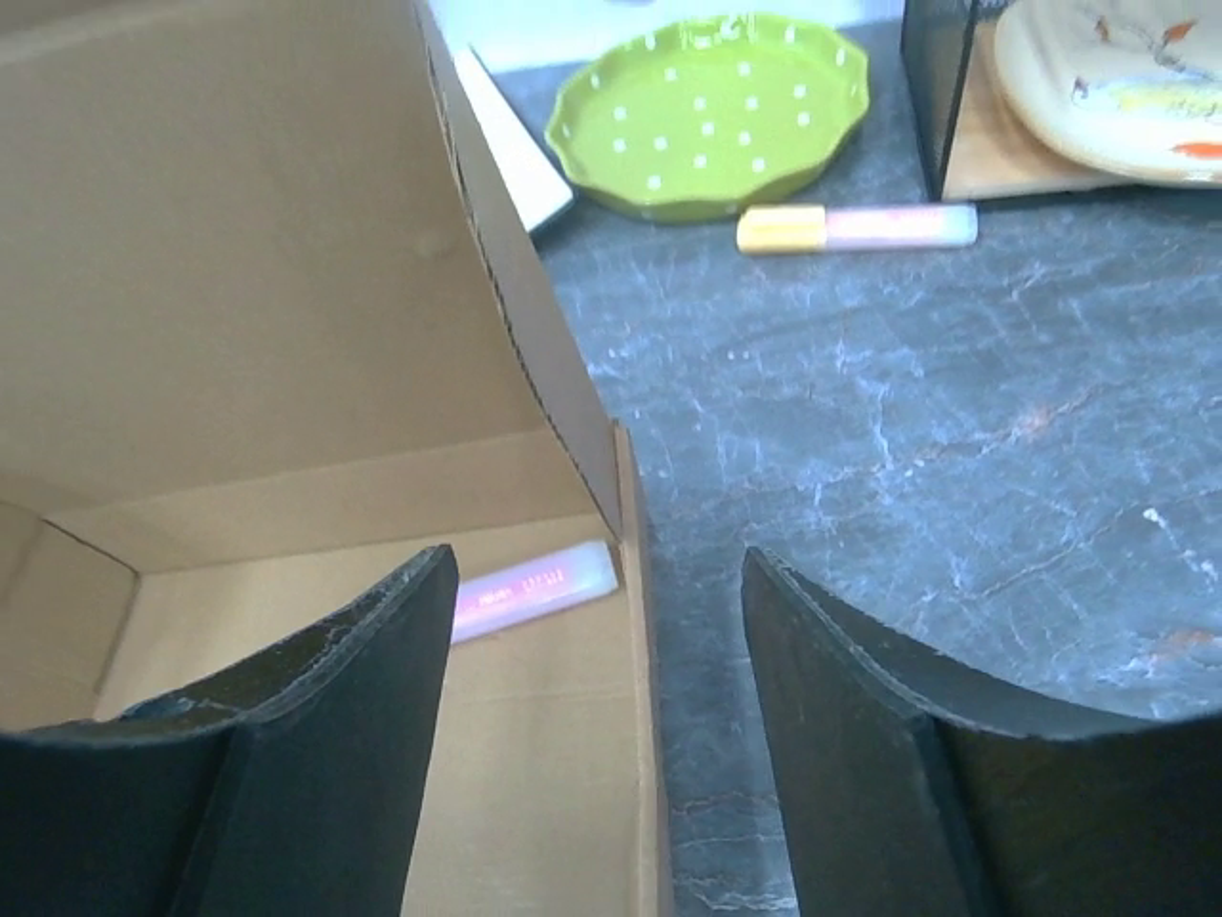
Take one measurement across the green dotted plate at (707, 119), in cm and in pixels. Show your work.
Physical size ~ 19.0 cm
Edge pixels: (546, 136), (867, 100)
Size in pixels = sqrt((867 - 546)**2 + (136 - 100)**2) = 323 px
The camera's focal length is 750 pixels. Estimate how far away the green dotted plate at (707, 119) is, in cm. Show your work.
Distance from the camera = focal length * physical size / size in pixels = 750 * 19.0 / 323 = 44.1 cm
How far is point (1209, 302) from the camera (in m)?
0.33
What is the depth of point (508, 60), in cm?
57.3
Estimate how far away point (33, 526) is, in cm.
30.8
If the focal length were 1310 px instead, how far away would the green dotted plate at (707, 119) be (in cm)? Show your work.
Distance from the camera = focal length * physical size / size in pixels = 1310 * 19.0 / 323 = 77.1 cm
